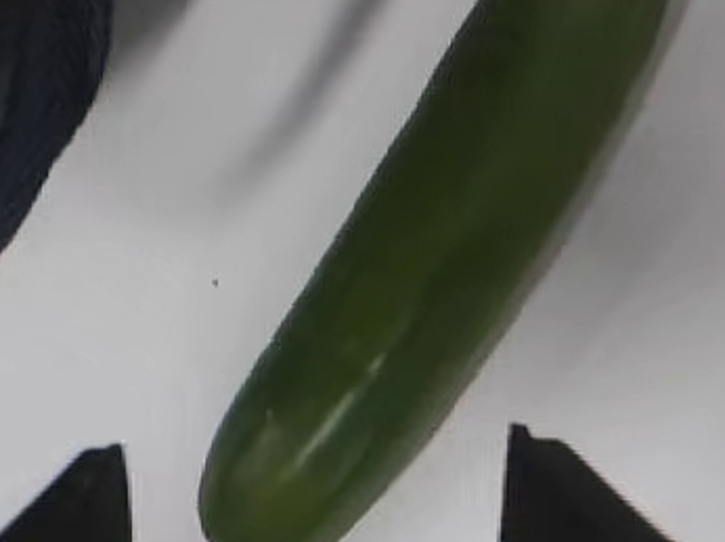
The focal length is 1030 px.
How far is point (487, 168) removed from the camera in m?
0.22

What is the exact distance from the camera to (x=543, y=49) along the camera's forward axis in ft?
0.71

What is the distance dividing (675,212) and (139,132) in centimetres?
14.7

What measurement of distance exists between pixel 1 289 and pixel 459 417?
0.469ft

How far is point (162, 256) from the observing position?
28.8 cm

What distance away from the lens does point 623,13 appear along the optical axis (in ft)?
0.70

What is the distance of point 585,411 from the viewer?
0.25 m

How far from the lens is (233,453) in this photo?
23.6 centimetres

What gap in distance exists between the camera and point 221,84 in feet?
0.94

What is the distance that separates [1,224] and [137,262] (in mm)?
125

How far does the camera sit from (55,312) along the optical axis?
0.30m

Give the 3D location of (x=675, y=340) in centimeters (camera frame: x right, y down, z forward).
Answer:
(7.4, 1.6, 24.6)

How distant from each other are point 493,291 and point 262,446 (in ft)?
0.20

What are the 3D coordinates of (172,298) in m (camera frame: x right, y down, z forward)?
(-0.053, 0.008, 0.287)

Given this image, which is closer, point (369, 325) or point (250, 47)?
point (369, 325)

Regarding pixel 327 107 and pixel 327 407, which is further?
pixel 327 107

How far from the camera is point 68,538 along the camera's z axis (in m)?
0.09

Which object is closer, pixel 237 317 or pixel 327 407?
pixel 327 407

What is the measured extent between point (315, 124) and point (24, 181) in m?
0.12

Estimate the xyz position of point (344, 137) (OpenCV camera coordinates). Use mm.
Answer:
(-5, -36, 274)

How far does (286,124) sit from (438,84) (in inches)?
2.39
